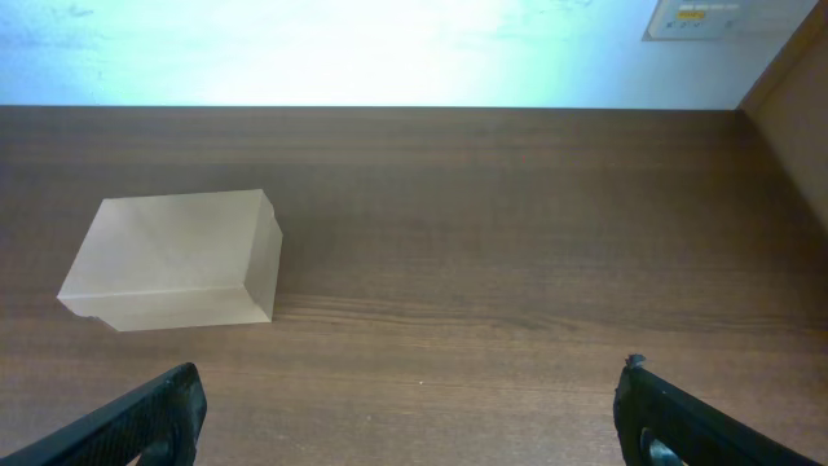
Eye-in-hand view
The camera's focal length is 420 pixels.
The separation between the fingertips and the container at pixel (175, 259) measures 44 cm.
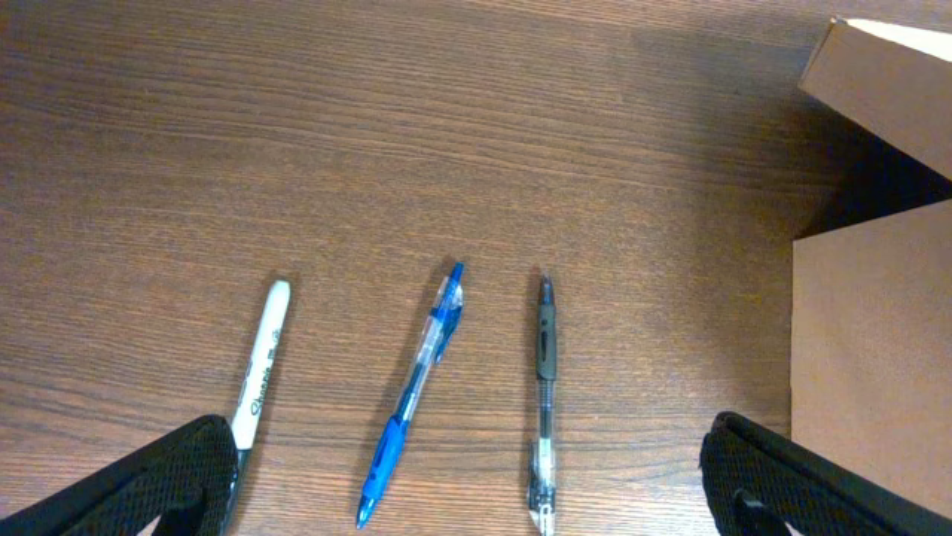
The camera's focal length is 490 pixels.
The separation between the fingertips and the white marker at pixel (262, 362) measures 19 cm.
